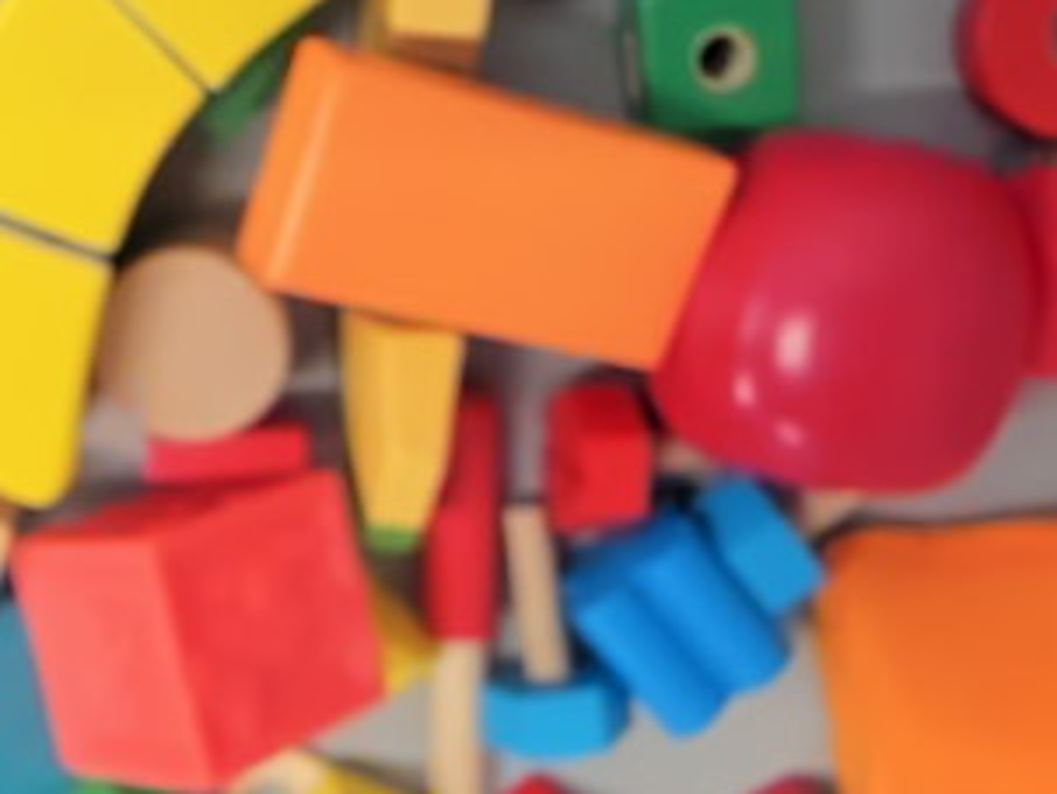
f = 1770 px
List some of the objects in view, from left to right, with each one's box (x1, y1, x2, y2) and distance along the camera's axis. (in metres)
red cube block: [10, 472, 385, 794], 0.354 m
red cube block: [144, 416, 312, 486], 0.385 m
orange rectangular block: [238, 38, 738, 367], 0.326 m
red cube block: [420, 392, 508, 644], 0.409 m
red cube block: [546, 378, 658, 535], 0.385 m
red toy apple: [654, 133, 1040, 493], 0.339 m

